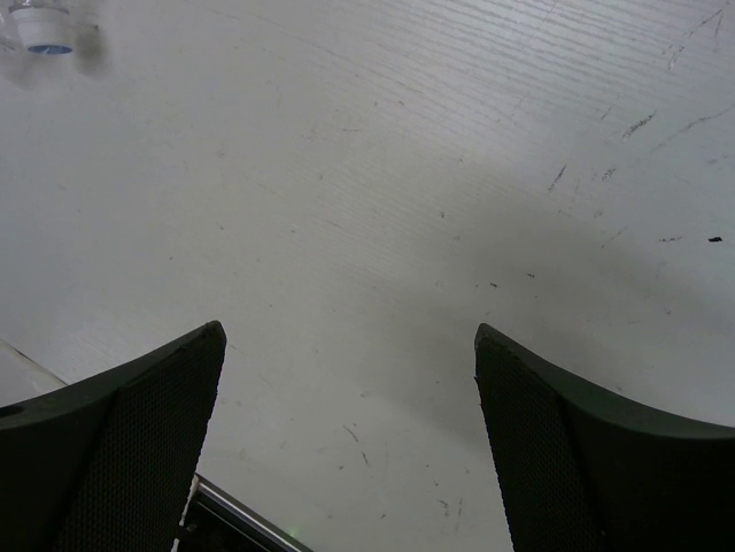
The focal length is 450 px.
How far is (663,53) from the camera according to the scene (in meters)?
0.209

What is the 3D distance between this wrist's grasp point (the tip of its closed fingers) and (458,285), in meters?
0.144

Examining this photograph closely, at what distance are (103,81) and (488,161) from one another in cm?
28.7

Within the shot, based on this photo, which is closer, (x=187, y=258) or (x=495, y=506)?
(x=495, y=506)

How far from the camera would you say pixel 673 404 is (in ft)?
0.833

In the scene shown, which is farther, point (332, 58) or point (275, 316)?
point (275, 316)

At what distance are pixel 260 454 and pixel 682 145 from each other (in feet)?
1.221

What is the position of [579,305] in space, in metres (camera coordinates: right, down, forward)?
(0.121, 0.013, 0.256)

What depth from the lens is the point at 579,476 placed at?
7.4 centimetres

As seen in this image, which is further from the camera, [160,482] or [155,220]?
[155,220]

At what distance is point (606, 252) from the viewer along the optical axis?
0.796 ft

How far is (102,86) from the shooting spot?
332 millimetres

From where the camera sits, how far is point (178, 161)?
1.074ft

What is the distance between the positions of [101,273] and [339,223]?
9.44 inches

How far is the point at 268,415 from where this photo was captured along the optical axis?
0.373 meters

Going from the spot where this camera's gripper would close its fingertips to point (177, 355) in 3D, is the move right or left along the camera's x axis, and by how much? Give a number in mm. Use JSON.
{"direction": "left", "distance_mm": 42}

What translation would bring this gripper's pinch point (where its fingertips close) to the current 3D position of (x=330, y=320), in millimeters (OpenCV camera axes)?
(-20, 10, 171)

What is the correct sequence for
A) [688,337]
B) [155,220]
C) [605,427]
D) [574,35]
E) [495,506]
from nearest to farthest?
[605,427]
[574,35]
[688,337]
[495,506]
[155,220]

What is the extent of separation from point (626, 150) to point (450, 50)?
0.105m

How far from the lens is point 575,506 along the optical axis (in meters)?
0.075

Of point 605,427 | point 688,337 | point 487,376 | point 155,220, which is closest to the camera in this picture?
point 605,427

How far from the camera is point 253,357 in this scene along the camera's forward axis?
0.358 meters

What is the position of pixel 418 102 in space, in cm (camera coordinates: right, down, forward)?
(2.9, -10.2, 25.5)

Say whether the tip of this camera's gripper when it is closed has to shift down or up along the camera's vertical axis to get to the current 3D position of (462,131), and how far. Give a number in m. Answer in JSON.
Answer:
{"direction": "up", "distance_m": 0.101}

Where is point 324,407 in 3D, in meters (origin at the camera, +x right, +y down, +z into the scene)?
(-0.034, 0.096, 0.347)

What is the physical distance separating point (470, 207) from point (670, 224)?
0.335 feet

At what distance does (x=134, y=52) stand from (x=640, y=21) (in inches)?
12.29
